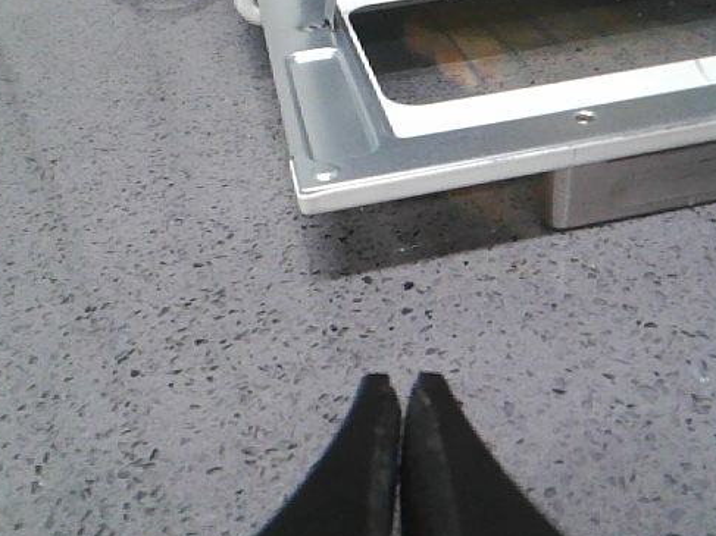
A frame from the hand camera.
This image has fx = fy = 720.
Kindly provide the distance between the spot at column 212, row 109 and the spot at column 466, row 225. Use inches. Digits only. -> 5.6
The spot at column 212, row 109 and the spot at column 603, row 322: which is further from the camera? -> spot at column 212, row 109
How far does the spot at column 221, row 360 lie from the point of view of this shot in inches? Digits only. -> 7.7
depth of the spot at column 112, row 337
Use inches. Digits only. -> 8.2
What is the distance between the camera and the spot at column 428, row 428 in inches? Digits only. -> 3.7
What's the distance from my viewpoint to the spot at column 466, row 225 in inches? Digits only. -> 8.9
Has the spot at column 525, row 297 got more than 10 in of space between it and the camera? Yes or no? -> No.
